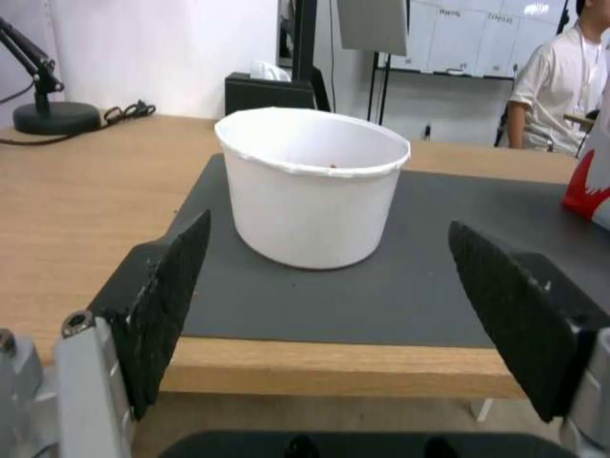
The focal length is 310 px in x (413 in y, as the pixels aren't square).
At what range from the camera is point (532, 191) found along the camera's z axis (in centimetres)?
61.1

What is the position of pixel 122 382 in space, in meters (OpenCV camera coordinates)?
(-0.046, 0.029, 0.076)

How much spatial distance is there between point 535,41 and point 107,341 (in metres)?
3.645

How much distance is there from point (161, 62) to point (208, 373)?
2.313 ft

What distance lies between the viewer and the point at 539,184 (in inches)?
25.57

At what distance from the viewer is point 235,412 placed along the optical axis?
3.583ft

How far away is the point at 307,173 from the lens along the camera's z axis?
11.10 inches

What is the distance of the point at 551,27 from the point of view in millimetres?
2738

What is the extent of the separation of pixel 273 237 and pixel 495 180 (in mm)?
541

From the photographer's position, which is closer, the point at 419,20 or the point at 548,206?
the point at 548,206

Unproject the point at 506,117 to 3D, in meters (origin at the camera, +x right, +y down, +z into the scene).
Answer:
(1.294, -0.536, 1.990)

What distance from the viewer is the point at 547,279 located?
8.5 centimetres

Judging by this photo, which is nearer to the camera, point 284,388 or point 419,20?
point 284,388

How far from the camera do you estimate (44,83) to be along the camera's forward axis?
0.613 m

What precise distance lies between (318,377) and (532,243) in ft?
1.218

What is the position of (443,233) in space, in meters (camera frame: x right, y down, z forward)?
(0.197, 0.005, 0.443)

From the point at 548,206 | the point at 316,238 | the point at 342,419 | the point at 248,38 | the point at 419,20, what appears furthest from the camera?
the point at 419,20

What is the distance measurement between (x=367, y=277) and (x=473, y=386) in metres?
0.129

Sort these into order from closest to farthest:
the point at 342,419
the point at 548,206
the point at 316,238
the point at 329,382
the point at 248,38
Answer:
the point at 329,382
the point at 316,238
the point at 548,206
the point at 248,38
the point at 342,419

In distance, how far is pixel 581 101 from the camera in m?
1.824

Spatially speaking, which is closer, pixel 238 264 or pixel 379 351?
pixel 379 351

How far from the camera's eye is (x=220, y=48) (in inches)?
30.33

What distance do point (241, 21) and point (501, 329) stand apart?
2.637ft
